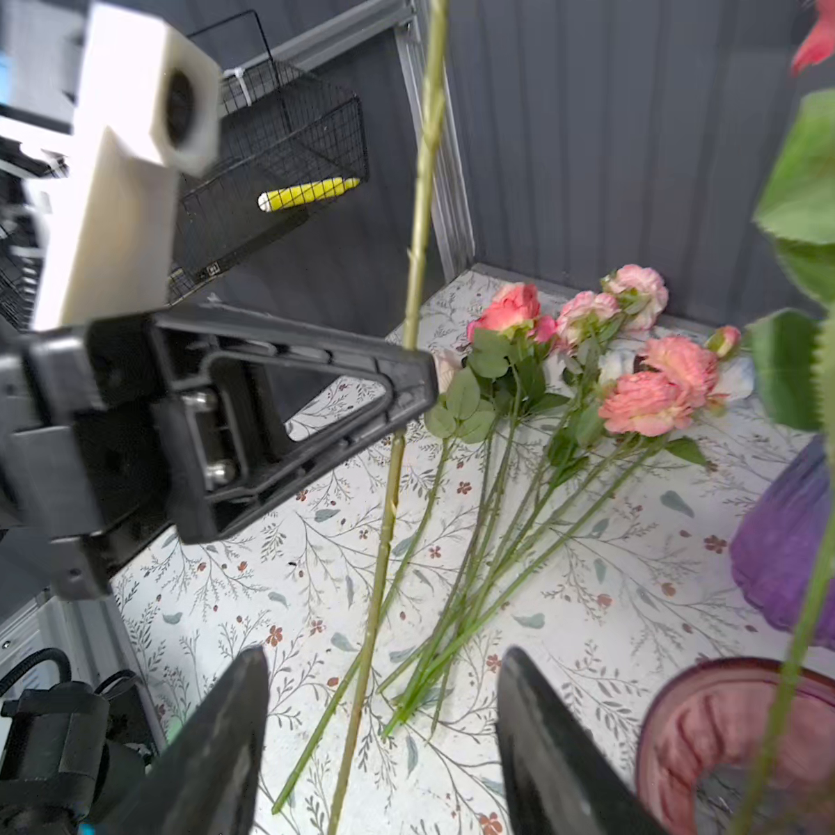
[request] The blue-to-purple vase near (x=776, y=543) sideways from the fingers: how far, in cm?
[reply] 27.7 centimetres to the right.
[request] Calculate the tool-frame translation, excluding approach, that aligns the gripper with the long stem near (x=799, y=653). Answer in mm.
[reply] 150 millimetres to the right, then 61 millimetres down.
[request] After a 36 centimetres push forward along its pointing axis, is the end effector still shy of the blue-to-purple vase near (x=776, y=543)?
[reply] No.
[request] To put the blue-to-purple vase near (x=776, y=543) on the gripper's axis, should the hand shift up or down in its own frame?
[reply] Down.
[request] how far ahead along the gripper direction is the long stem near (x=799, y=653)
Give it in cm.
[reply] Roughly 4.8 centimetres.
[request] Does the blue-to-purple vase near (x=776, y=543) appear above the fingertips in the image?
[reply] Yes.
